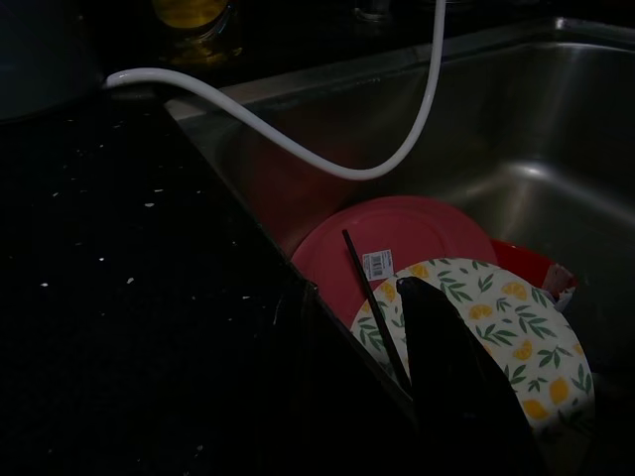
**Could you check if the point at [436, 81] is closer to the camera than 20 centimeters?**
Nope

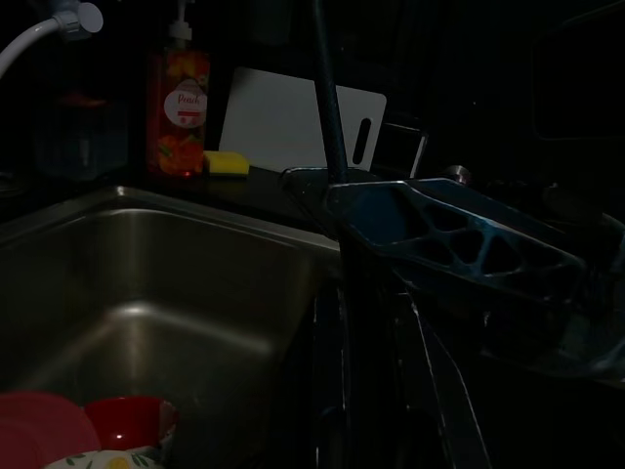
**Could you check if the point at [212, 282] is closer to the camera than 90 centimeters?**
Yep

